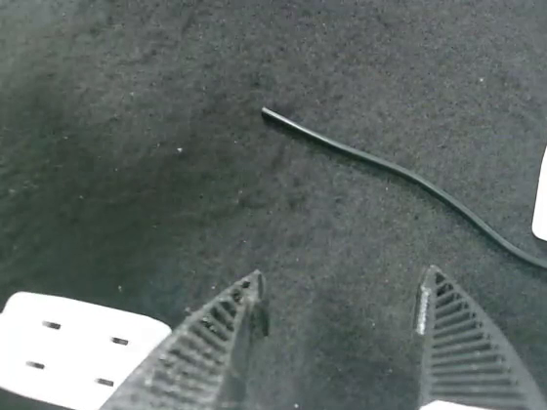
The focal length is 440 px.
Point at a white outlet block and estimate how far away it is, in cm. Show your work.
Location: (68, 351)
Edges: (66, 407), (89, 304)
Size in pixels = √((89 - 66)² + (407 - 304)²) = 106 px
Actual size ≈ 3.0 cm
Distance from the camera = focal length · actual size / size in pixels = 440 · 3.0 / 106 = 12.5 cm
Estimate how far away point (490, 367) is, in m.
0.09
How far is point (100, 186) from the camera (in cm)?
16.8
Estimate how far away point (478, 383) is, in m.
0.09
